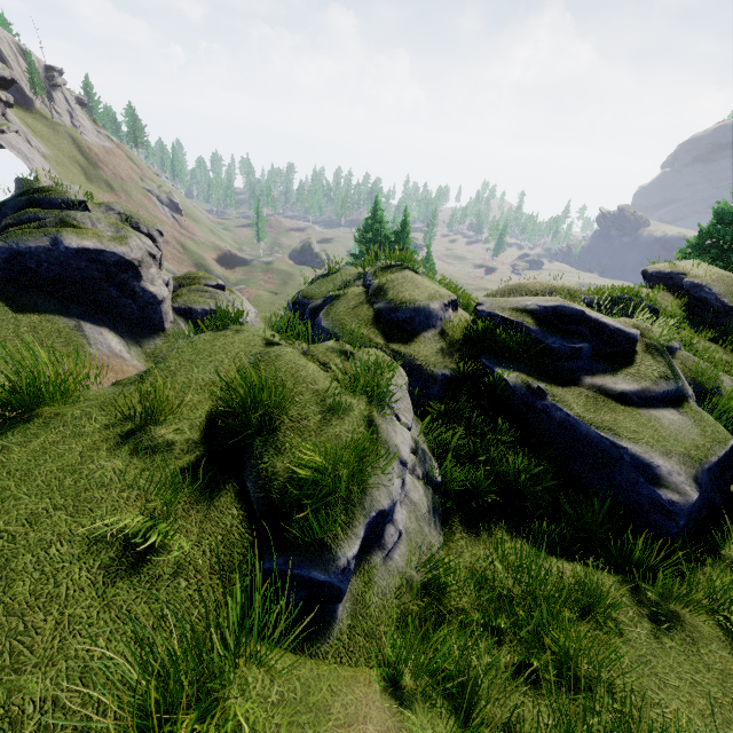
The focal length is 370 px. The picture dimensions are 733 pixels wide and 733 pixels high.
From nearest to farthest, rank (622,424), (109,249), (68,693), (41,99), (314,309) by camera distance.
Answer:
(68,693), (622,424), (314,309), (109,249), (41,99)

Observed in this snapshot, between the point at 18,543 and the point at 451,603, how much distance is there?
14.3ft

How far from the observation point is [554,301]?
8508 mm

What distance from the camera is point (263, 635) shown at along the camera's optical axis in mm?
3213

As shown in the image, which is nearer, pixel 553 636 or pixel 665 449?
pixel 553 636

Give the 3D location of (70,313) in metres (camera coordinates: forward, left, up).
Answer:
(14.30, 11.55, 2.08)

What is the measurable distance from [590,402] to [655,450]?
1.30 meters

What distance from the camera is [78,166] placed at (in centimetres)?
6444

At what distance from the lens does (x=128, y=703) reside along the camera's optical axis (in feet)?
8.14

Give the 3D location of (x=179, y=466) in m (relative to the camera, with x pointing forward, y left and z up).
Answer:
(4.00, 2.04, -1.09)

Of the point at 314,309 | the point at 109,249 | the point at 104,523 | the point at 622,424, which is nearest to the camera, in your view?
the point at 104,523

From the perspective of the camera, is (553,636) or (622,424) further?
(622,424)

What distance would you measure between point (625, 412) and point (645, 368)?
55.7 inches

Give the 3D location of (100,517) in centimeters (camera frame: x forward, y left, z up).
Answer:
(322, 234, -133)

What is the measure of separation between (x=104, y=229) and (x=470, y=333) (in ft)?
50.3

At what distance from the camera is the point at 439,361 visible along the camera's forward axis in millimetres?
8523

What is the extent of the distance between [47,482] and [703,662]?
7.11 metres

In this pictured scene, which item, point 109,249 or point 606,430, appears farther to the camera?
point 109,249

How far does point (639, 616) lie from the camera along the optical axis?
463 centimetres

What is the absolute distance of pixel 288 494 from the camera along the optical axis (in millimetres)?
3842

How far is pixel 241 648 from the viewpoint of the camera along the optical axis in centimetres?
299

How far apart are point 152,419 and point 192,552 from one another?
5.29 ft

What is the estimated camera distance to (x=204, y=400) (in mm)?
5008
